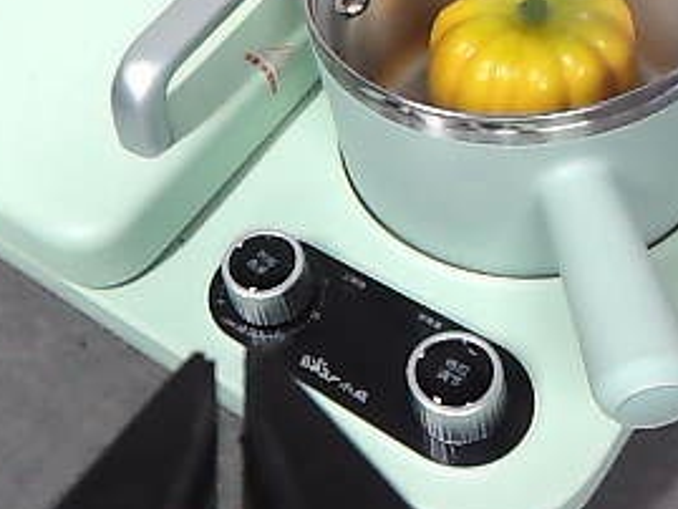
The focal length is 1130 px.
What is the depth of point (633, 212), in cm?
40.2
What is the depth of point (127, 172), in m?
0.462
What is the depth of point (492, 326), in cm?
41.9
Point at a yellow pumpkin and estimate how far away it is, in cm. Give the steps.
Pixel: (543, 44)
Endpoints: (432, 47), (633, 37)
Apparent size = √((633 - 432)² + (47 - 37)²) = 201 px
Physical size ≈ 7.6 cm
Distance = focal length · physical size / apparent size = 1130 · 7.6 / 201 = 42.7 cm
